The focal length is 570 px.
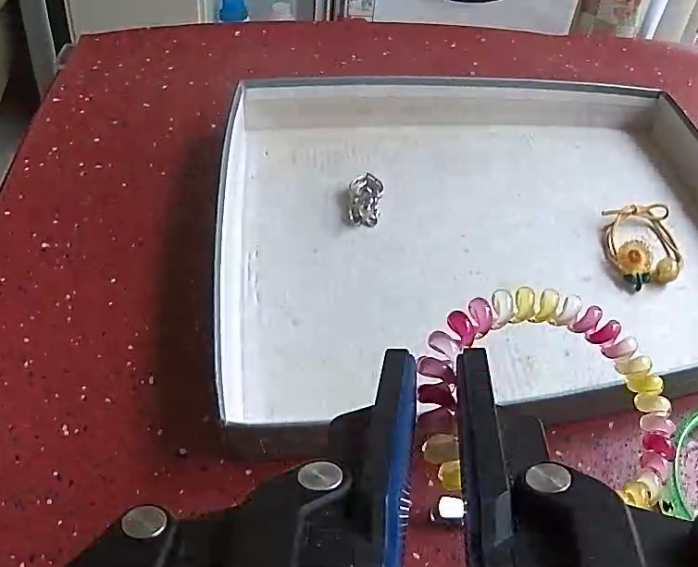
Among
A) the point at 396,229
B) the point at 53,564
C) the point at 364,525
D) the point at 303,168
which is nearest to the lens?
the point at 364,525

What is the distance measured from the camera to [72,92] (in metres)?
0.363

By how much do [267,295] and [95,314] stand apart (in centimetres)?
8.6

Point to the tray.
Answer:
(236,233)

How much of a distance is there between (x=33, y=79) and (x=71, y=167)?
37.32 inches

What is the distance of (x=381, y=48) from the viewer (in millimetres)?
411

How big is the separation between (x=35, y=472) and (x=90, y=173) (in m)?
0.181

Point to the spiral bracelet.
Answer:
(529, 308)

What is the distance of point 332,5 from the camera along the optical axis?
1108 mm

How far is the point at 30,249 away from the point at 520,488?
28.6cm

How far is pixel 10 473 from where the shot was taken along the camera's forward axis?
204 millimetres

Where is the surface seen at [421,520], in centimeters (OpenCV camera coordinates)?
(2.5, 9.0, 20.3)

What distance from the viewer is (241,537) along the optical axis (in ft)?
0.223

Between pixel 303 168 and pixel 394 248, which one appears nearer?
pixel 394 248

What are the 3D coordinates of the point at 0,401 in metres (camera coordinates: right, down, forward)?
(-0.161, 0.058, 0.224)

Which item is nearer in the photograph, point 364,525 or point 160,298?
point 364,525

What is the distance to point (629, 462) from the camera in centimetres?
21.4

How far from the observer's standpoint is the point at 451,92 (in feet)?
1.073

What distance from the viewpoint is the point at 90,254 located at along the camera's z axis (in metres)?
0.277
